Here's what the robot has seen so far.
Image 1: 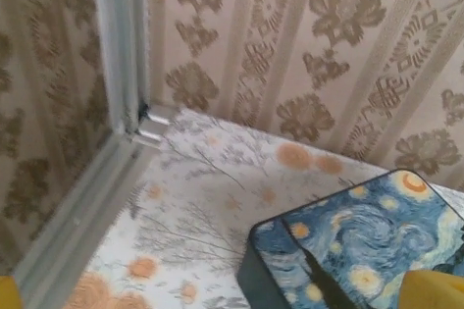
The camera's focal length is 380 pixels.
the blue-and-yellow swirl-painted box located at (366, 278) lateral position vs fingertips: 11.2 cm right
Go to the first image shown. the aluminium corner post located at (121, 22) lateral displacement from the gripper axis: 8.9 cm left
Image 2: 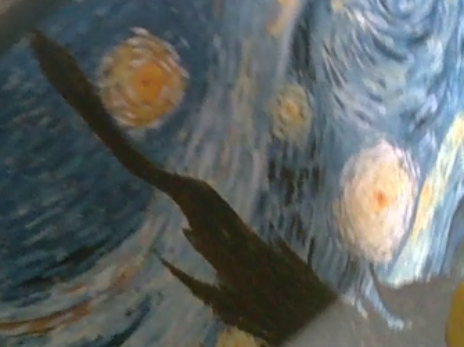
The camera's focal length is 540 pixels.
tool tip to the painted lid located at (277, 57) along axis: 1.4 cm
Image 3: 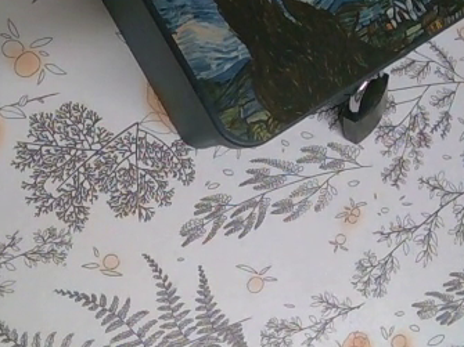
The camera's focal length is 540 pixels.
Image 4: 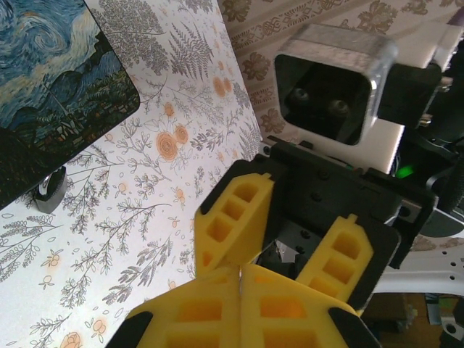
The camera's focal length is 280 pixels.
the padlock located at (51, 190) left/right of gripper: left
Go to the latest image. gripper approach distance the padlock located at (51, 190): 11.1 cm
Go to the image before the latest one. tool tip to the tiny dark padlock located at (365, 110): 19.2 cm
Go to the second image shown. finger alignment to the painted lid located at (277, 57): 1.1 cm right and 4.2 cm up
